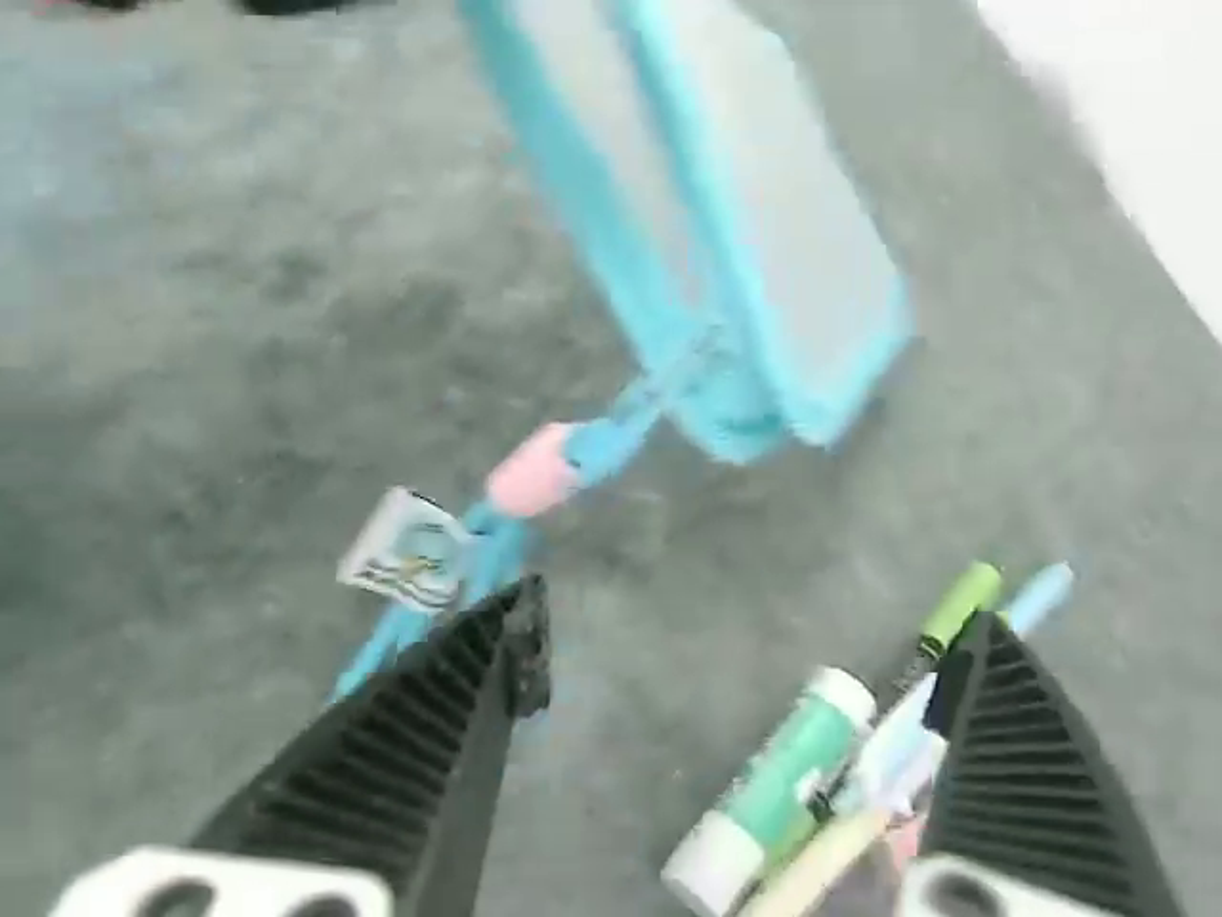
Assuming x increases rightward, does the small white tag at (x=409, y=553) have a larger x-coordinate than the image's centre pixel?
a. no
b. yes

a

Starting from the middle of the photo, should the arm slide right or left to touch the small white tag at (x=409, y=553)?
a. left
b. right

a

